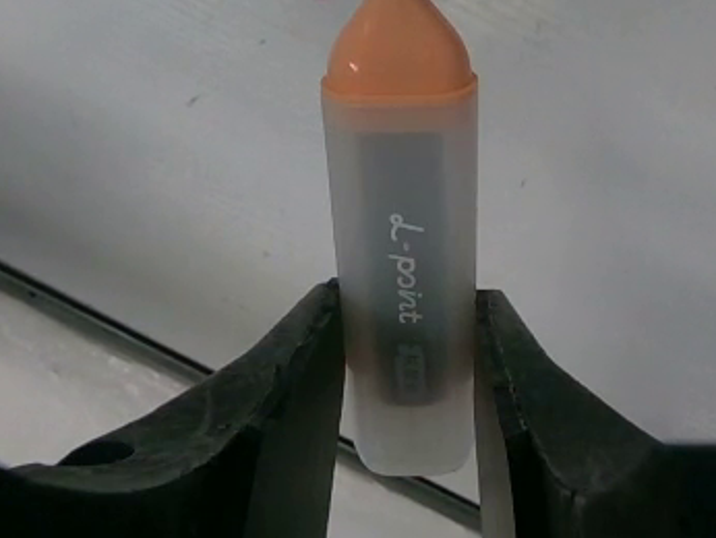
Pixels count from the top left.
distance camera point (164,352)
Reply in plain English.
That's 38.7 cm.
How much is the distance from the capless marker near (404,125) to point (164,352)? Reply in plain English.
approx 29.3 cm
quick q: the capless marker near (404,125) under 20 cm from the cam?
Yes.
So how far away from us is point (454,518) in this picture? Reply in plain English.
Somewhere near 36.2 cm.
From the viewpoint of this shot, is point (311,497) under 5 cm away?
No.
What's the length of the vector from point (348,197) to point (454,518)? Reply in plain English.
It's about 26.9 cm.
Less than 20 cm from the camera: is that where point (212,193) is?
No.
